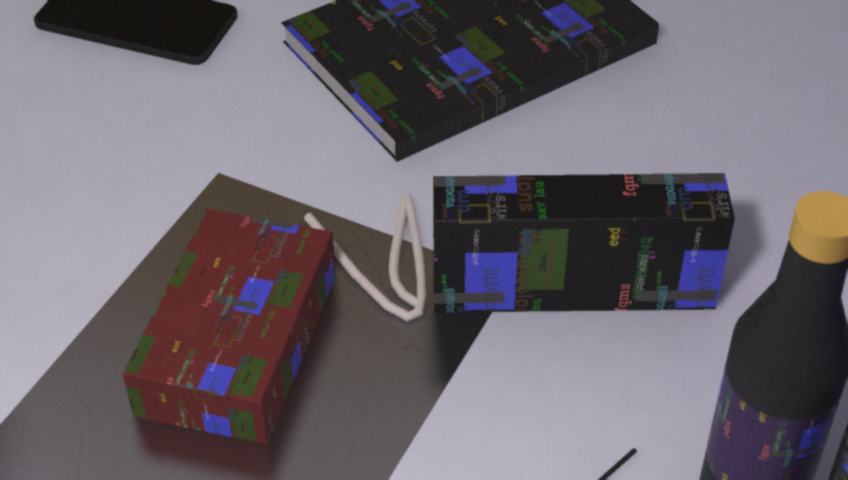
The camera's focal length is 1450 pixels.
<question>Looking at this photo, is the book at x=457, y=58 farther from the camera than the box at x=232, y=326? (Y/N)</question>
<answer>Y</answer>
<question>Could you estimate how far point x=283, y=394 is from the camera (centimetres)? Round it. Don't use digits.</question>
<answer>eighty-seven centimetres</answer>
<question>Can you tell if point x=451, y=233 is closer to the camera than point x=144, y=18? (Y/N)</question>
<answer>Y</answer>
